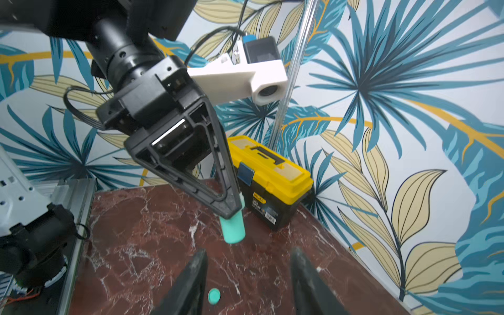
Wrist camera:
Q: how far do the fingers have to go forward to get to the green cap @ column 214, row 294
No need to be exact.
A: 16 cm along the approach axis.
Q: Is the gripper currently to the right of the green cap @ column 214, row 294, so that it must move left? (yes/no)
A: yes
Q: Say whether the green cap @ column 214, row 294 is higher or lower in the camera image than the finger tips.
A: The green cap @ column 214, row 294 is lower in the camera image.
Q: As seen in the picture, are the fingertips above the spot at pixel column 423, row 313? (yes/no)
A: Yes.
